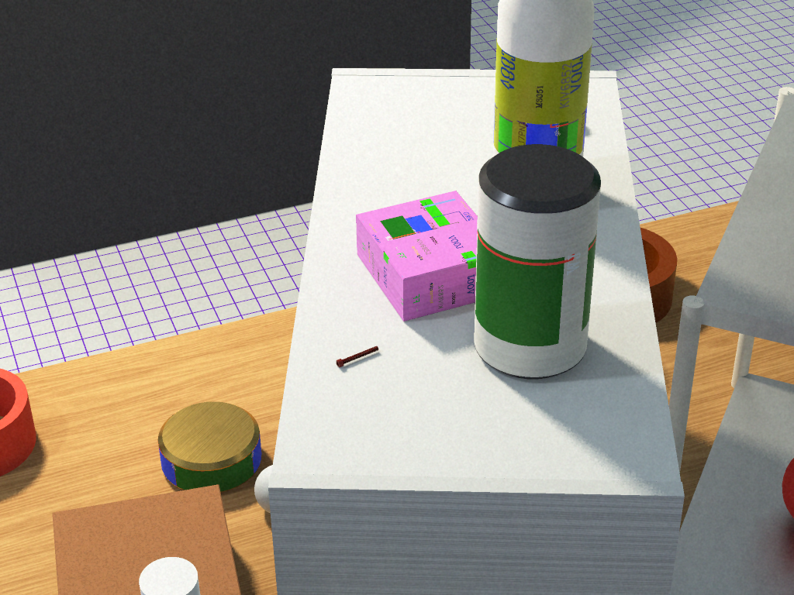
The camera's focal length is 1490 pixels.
**Question:** Give the depth of the can at pixel [535, 259] relative to the camera.
1. 1239 mm
2. 801 mm
**Answer:** 2

**Question:** Which is the far one, the surface at [414, 170] or the bolt at pixel [355, 356]?
1. the surface at [414, 170]
2. the bolt at pixel [355, 356]
**Answer:** 1

**Question:** What distance separates the box at pixel [421, 253] from the camera?
1. 902 mm
2. 342 mm
3. 555 mm
4. 1465 mm
**Answer:** 1

**Question:** The surface at [502, 42] or the surface at [268, 154], farther from camera?
1. the surface at [268, 154]
2. the surface at [502, 42]
**Answer:** 1

